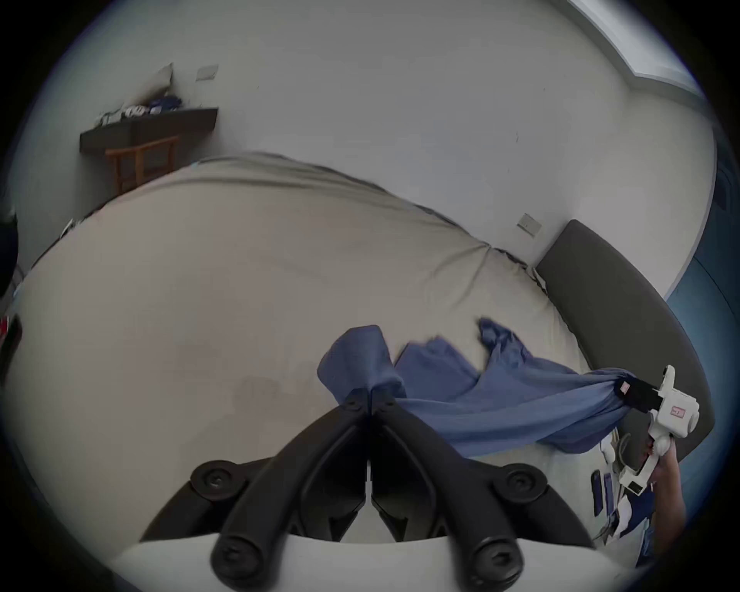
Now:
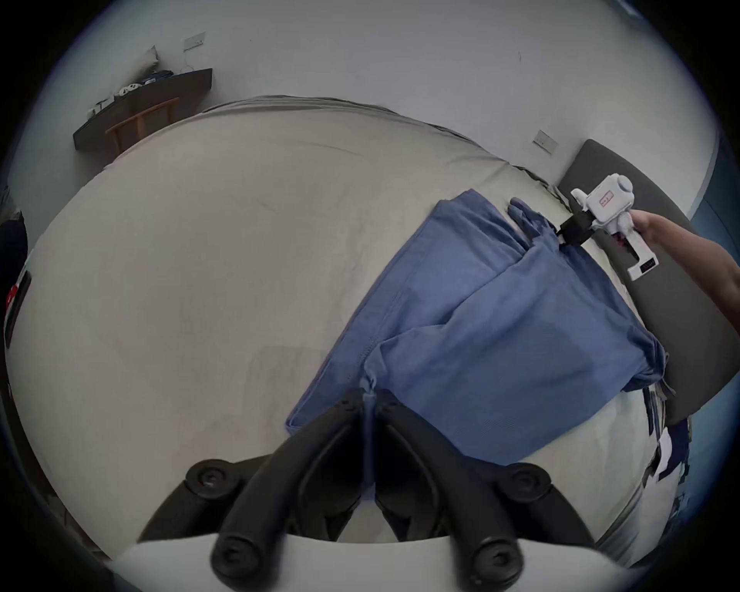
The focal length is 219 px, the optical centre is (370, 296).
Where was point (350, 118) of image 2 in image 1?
[339, 208]
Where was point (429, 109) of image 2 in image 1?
[419, 190]
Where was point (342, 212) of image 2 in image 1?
[312, 389]
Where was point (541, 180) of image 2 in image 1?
[521, 262]
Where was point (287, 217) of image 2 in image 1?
[264, 396]
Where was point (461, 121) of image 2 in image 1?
[449, 204]
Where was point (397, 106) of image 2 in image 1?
[388, 185]
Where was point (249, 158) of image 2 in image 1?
[229, 286]
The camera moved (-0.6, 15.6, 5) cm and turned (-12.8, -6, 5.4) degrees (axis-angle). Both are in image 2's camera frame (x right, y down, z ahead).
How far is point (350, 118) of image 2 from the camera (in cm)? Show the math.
In image 1: (339, 208)
Lens distortion: too large to triangulate
Depth by eye ≈ 56.1 cm
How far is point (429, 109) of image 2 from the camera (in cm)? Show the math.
In image 1: (419, 190)
Lens distortion: too large to triangulate
Depth by eye ≈ 83.4 cm
